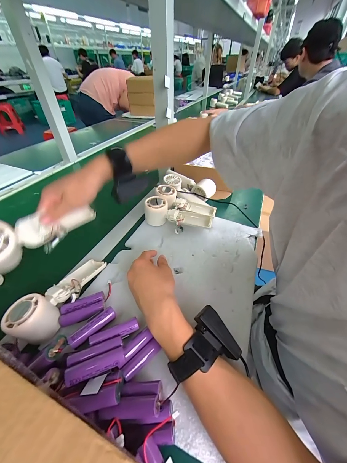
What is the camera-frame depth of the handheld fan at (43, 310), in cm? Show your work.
Edges: (0, 327), (106, 265)
Real size parallel to the image plane ≈ 20.8 cm
Size in pixels = √((106 - 0)² + (327 - 265)²) = 123 px
Focal length ≈ 190 px
Depth = focal length × real size / size in pixels = 190 × 20.8 / 123 = 32.1 cm
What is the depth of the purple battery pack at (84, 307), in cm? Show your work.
Edges: (60, 316), (104, 300)
Real size parallel to the image plane ≈ 7.6 cm
Size in pixels = √((104 - 60)² + (316 - 300)²) = 47 px
Depth = focal length × real size / size in pixels = 190 × 7.6 / 47 = 30.7 cm
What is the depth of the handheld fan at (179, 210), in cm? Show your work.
Edges: (144, 210), (215, 213)
Real size parallel to the image plane ≈ 17.4 cm
Size in pixels = √((215 - 144)² + (213 - 210)²) = 71 px
Depth = focal length × real size / size in pixels = 190 × 17.4 / 71 = 46.6 cm
